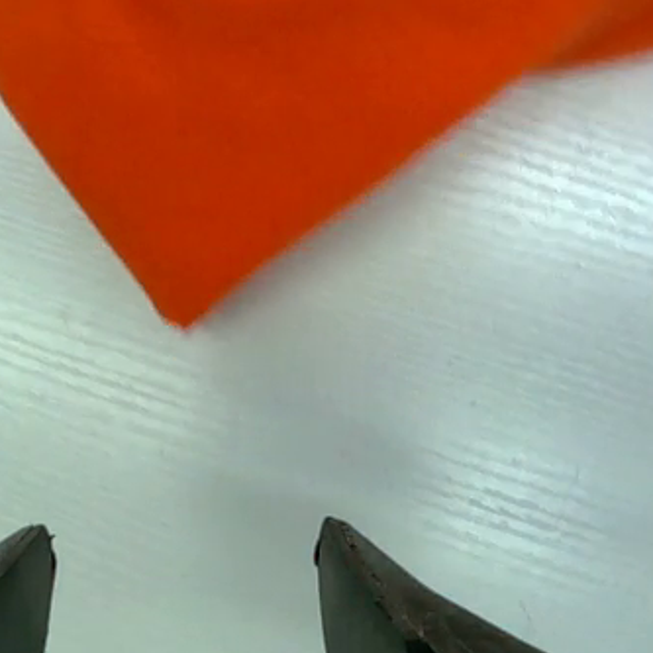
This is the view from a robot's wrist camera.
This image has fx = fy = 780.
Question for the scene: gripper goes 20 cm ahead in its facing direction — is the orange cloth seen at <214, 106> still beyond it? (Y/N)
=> N
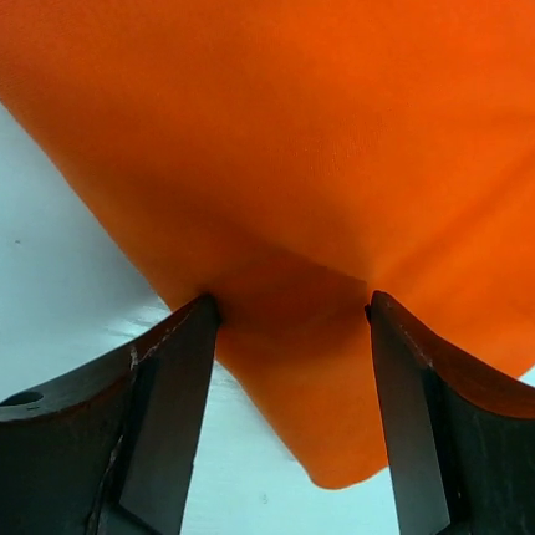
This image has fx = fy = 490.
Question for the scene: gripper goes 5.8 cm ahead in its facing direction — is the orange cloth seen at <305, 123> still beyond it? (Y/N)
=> N
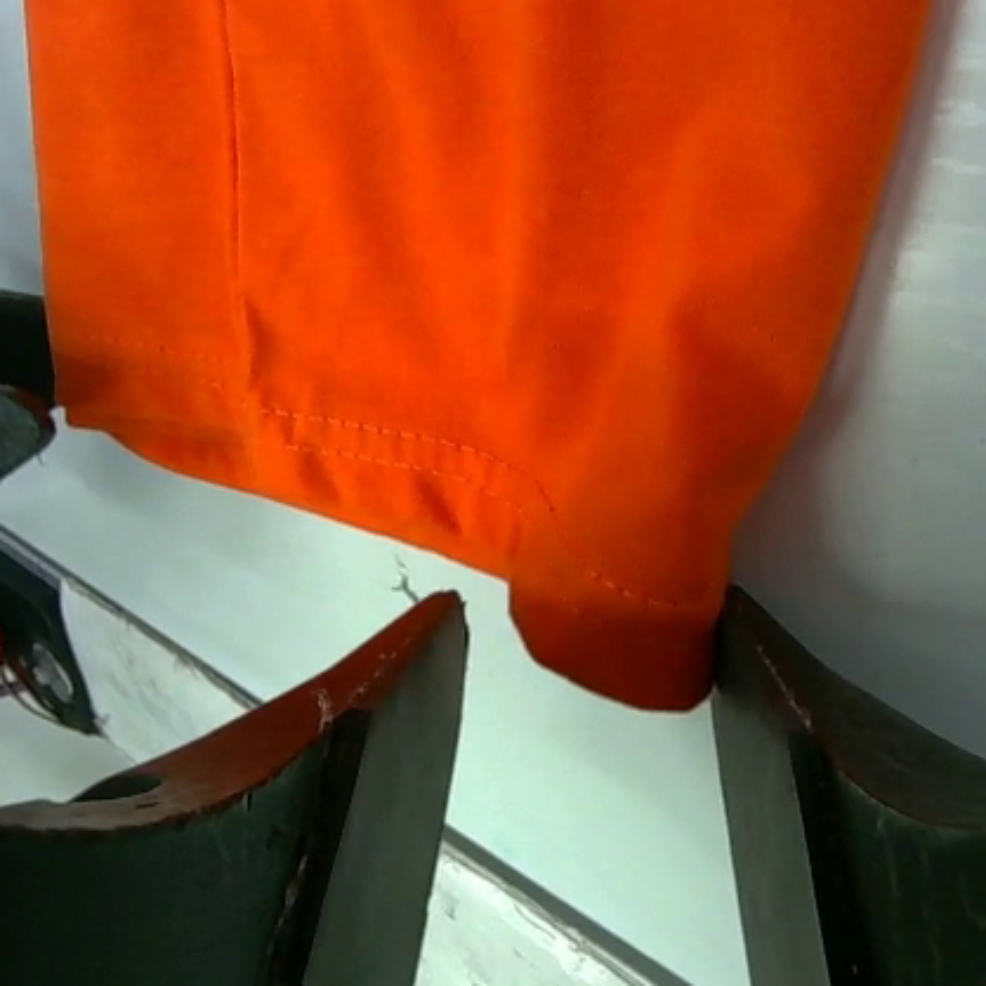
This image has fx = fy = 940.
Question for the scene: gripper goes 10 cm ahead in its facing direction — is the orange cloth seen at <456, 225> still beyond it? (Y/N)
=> N
